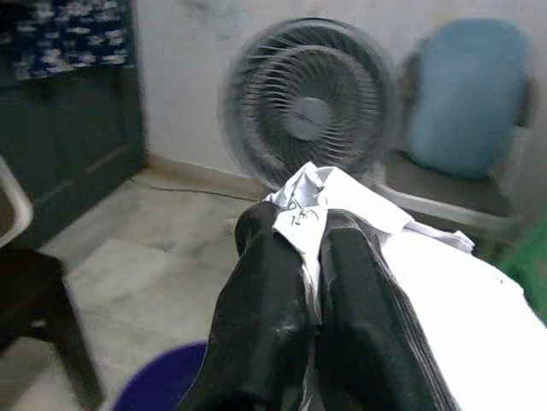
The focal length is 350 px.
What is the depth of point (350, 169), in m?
0.529
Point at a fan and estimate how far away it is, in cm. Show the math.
Pixel: (308, 96)
Endpoints: (222, 112), (394, 89)
Apparent span = sqrt((394 - 222)^2 + (112 - 89)^2) = 174 px
Real span: about 25.0 cm
Distance from the camera = focal length * real span / apparent span = 350 * 25.0 / 174 = 50.3 cm
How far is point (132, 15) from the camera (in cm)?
123.9
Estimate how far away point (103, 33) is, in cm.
105.1
